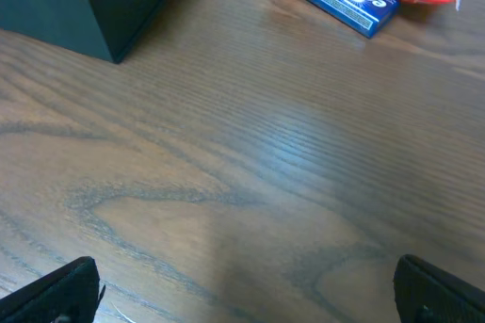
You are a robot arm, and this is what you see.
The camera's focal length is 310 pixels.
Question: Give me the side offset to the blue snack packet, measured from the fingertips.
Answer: Right by 0.10 m

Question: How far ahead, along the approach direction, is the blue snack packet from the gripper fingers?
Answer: 0.22 m

